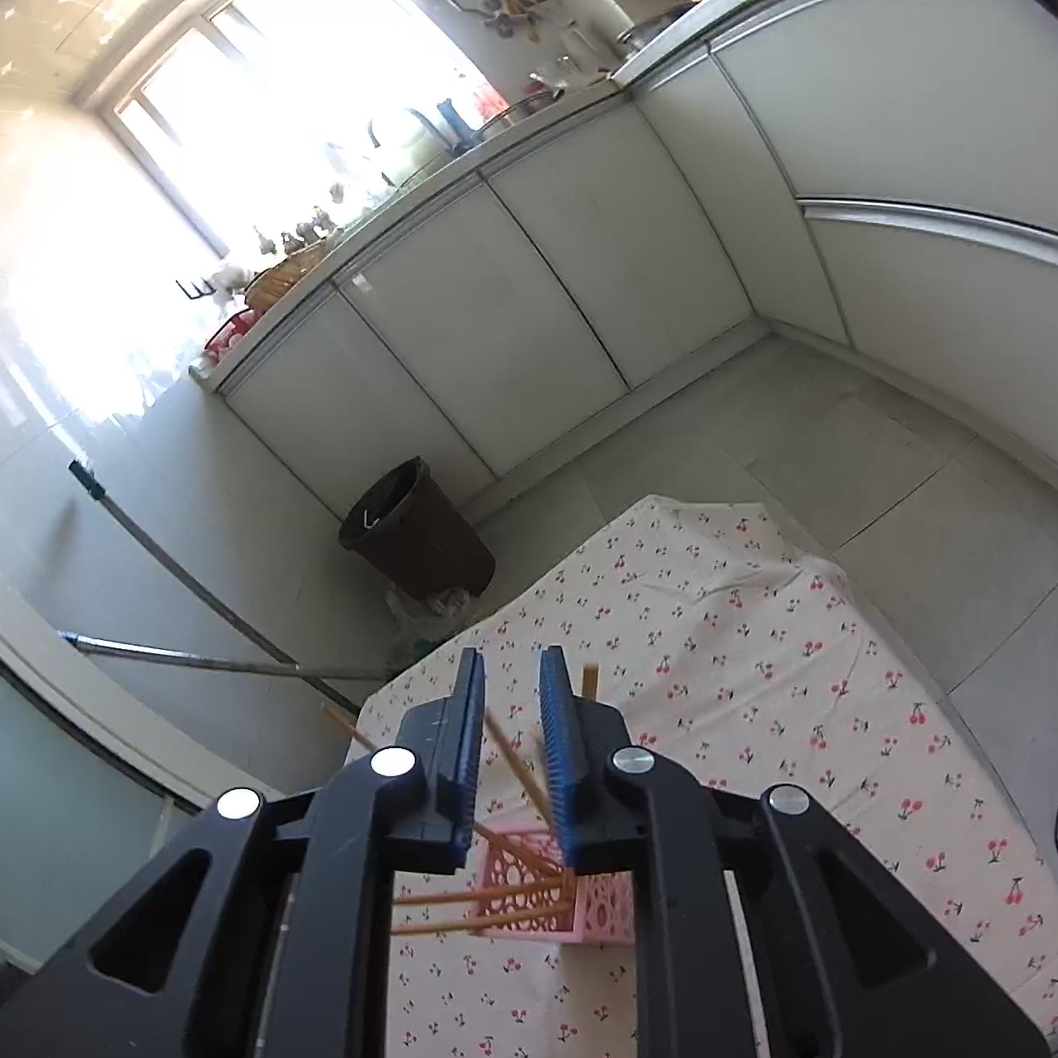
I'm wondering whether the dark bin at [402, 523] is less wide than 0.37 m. yes
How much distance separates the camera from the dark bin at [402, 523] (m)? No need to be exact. approximately 1.01 m
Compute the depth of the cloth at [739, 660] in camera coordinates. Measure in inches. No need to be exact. approximately 15 in
